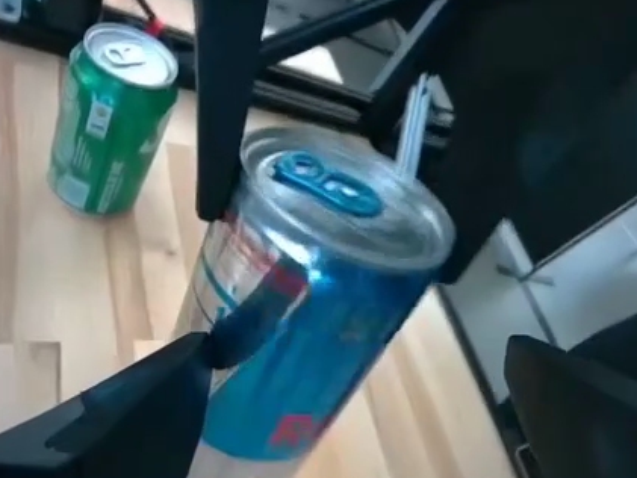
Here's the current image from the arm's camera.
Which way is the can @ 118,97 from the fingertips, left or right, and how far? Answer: Something like 0.125 m left.
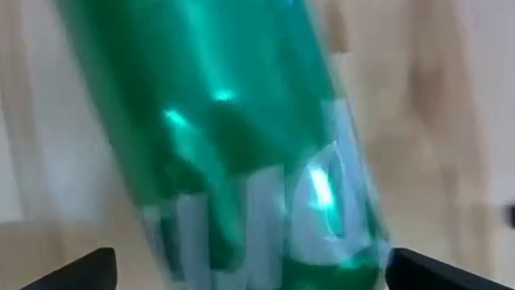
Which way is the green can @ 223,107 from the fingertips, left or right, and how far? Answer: Something like 0.011 m left.
